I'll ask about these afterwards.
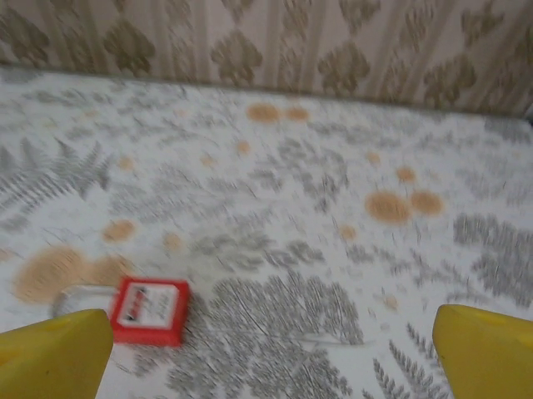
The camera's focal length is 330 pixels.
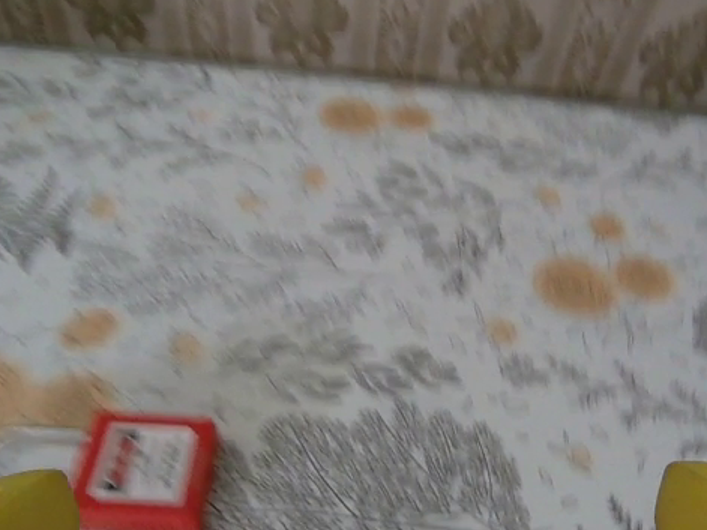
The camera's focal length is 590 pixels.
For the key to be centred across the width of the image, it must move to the right.
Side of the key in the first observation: left.
